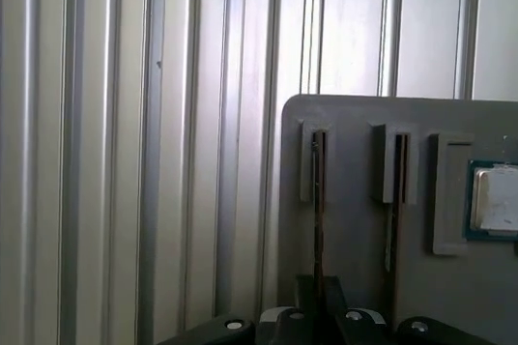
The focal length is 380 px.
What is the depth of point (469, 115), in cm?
18.3
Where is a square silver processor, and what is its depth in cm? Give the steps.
Pixel: (506, 189)
Opposite edges: (503, 235), (508, 165)
Size in the image = √((508 − 503)² + (235 − 165)²) = 70 px
Physical size ≈ 3.3 cm
Distance = focal length × physical size ÷ size in the image = 380 × 3.3 ÷ 70 = 17.9 cm
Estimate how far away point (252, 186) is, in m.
0.194
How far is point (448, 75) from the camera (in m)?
0.192
